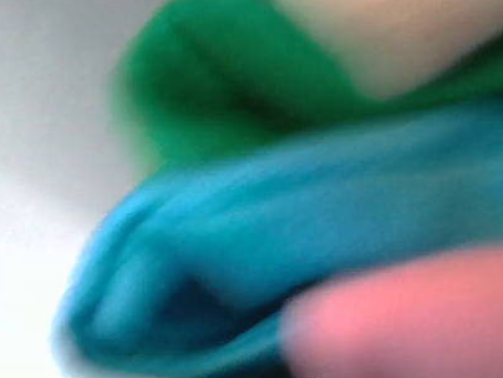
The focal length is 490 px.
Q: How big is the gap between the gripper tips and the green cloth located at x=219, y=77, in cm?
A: 8.3cm.
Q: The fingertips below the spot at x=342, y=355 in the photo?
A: No.
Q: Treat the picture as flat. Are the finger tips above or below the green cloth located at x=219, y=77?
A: Below.
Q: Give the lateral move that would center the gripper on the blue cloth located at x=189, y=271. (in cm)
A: Left 1.8cm.
